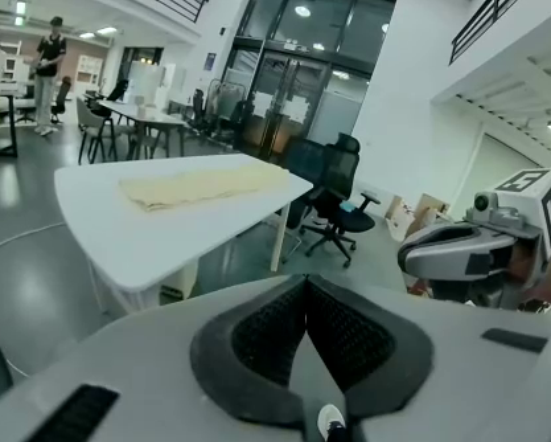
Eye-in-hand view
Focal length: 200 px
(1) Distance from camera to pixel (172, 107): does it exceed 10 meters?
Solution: Nope
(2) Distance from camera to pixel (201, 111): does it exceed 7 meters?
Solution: Nope
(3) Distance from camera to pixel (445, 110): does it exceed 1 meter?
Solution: Yep
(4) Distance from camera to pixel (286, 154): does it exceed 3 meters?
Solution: Nope
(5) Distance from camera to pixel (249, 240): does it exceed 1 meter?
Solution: Yep
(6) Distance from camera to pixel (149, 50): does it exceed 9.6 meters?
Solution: Nope
